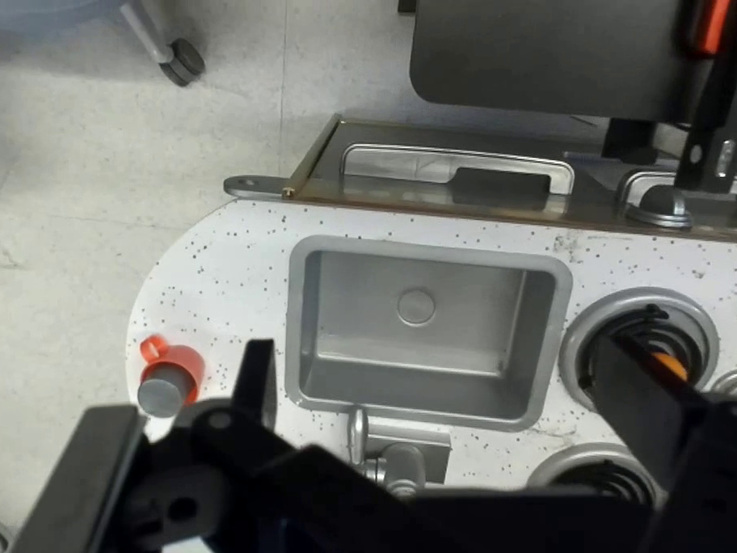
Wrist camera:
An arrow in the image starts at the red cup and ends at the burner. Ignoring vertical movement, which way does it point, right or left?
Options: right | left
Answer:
right
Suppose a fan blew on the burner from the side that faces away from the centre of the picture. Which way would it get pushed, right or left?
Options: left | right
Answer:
left
